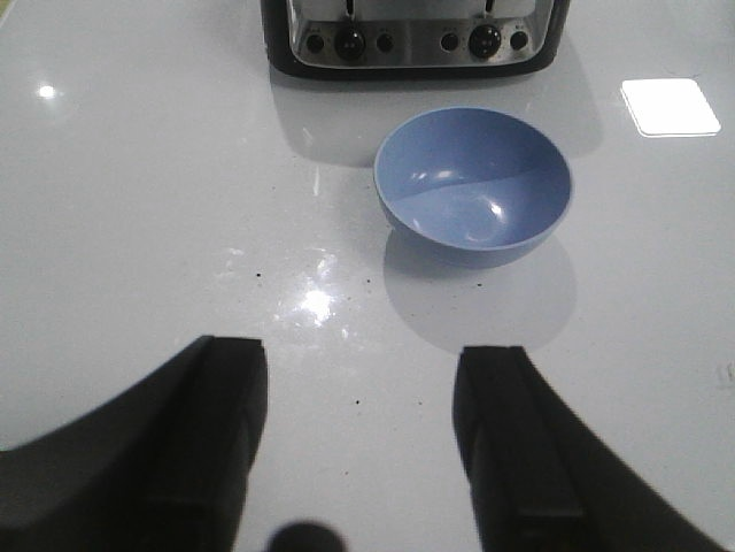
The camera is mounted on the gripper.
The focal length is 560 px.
Input: How wide is the blue bowl at [473, 184] from the gripper's point of view? Roughly is fine. Spell it out.
Output: Five inches.
